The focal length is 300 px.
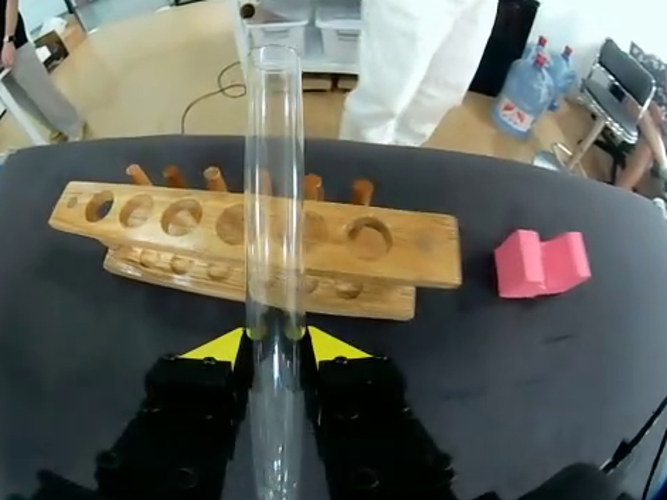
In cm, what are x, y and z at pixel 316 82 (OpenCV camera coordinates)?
(-6.3, -86.0, 137.7)

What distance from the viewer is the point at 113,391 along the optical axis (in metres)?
0.164

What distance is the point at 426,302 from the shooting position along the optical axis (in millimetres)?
212

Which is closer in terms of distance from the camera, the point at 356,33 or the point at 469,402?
the point at 469,402

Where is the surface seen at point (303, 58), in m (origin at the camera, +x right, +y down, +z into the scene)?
(-0.115, -0.929, 1.243)

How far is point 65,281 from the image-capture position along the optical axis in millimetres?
192

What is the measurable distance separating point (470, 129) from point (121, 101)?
6.942 feet

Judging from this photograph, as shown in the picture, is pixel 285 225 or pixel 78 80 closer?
pixel 285 225

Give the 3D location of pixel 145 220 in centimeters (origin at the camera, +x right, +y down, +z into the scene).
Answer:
(-9.8, -1.4, 13.5)

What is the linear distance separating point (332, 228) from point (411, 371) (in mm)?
123

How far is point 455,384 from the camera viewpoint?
0.188 m

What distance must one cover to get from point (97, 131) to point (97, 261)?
5.913ft

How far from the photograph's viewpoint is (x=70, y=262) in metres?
0.199

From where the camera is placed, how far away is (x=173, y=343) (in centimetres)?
18.6

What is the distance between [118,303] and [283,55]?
0.710ft

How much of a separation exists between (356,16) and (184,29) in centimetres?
170.0

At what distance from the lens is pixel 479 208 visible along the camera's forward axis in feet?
0.812

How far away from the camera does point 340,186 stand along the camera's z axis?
248mm

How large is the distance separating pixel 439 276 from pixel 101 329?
24.2 cm

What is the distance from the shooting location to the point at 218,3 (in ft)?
6.563

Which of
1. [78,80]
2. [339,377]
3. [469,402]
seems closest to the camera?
[339,377]

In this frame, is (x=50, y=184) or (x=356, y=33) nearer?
(x=50, y=184)

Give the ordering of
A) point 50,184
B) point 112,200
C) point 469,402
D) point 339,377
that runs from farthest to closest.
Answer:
point 50,184, point 469,402, point 112,200, point 339,377
